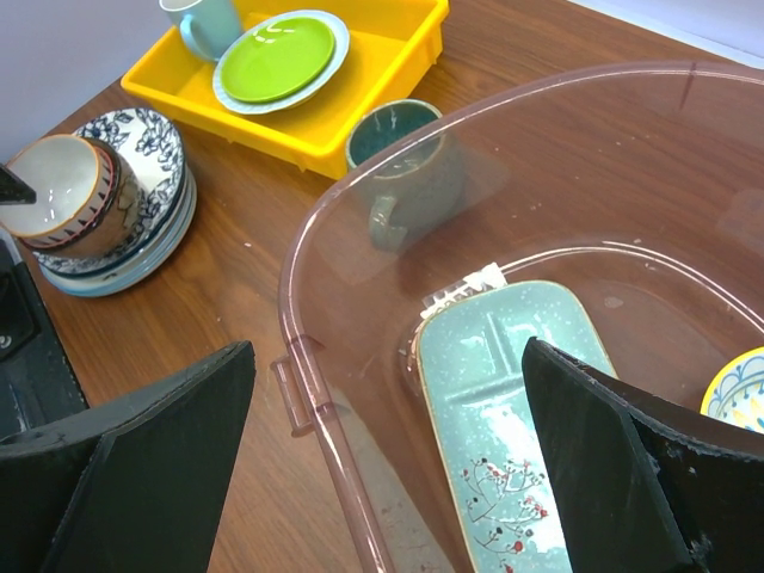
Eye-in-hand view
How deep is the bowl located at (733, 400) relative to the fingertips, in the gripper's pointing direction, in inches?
2 inches
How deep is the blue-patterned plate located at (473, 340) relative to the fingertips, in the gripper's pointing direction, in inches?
5 inches
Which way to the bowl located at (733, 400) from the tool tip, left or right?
right
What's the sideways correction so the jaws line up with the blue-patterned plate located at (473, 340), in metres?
right 0.07 metres
